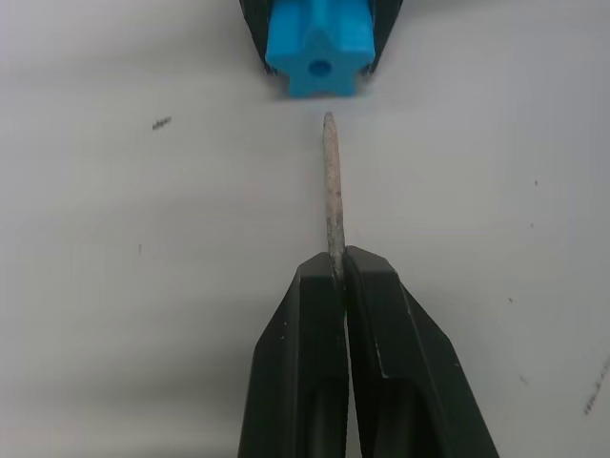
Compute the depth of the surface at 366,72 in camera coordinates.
13.1 cm.
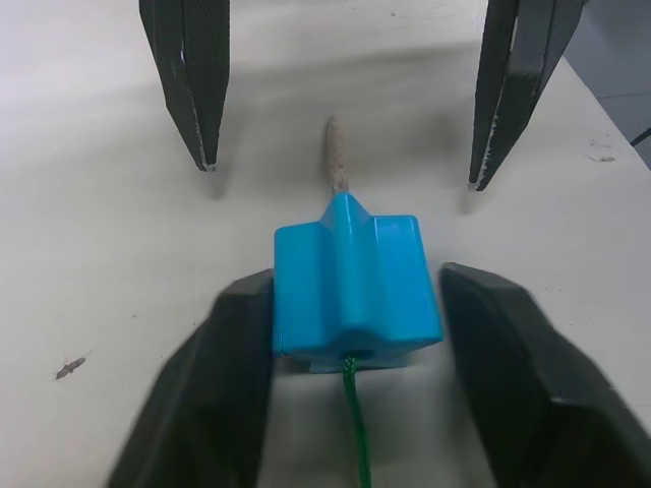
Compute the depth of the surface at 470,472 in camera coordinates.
7.9 cm.
